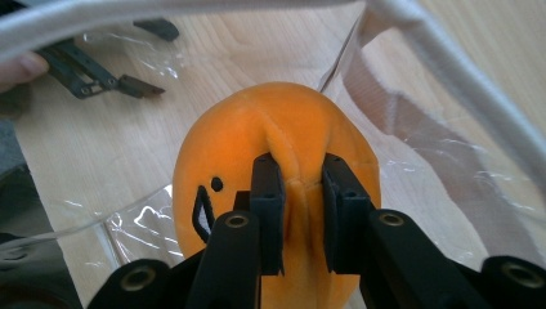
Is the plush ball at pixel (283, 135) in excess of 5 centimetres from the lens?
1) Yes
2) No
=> 1
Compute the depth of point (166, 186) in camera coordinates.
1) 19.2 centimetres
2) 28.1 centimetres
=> 2
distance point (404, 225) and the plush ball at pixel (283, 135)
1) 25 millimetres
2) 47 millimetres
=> 2
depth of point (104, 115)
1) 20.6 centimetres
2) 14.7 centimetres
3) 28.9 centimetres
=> 3
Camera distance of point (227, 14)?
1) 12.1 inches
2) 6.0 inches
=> 1
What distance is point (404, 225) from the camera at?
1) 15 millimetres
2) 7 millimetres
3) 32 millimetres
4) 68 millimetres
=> 4
